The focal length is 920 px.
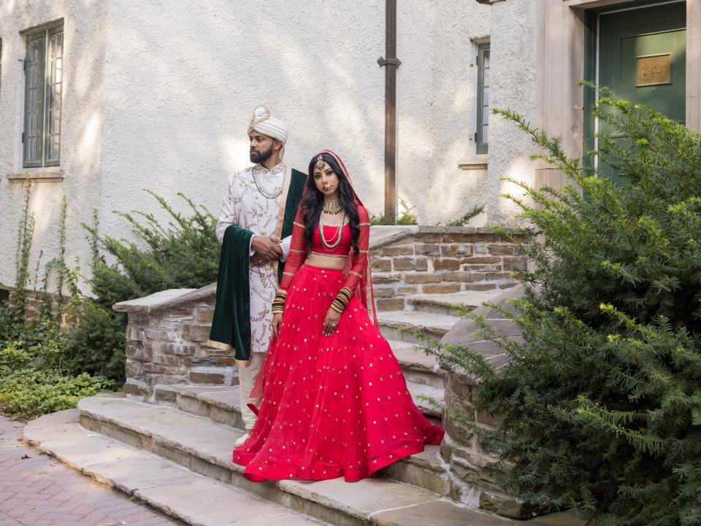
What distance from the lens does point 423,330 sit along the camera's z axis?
6629 millimetres

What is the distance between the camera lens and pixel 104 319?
7996 mm

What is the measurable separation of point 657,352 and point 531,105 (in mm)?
5154

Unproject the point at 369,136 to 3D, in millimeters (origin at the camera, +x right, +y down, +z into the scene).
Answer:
(218, -1479, 10734)

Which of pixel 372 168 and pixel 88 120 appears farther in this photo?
pixel 372 168

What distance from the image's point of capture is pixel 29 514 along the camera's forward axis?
16.3 feet

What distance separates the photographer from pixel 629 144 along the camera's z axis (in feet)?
11.3

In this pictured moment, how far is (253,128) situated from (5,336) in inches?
215

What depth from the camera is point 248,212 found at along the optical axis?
215 inches

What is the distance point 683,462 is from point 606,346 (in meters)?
0.41

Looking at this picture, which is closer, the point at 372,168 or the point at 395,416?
the point at 395,416

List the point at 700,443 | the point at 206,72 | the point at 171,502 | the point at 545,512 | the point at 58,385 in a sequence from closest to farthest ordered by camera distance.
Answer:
the point at 700,443, the point at 545,512, the point at 171,502, the point at 58,385, the point at 206,72

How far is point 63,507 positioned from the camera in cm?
511

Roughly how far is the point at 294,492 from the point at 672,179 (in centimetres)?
255

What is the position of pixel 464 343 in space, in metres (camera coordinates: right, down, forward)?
(0.53, 0.37, 4.26)

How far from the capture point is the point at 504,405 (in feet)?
11.2

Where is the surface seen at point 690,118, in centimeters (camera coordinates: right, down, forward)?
(235, -100, 634)

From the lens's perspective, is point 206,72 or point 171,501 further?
point 206,72

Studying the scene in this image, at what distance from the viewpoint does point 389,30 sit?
10688 mm

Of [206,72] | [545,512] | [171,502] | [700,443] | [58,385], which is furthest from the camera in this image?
[206,72]

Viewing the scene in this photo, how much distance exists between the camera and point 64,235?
30.7 ft

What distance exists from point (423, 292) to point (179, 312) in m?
2.08

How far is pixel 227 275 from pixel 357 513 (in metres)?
1.78
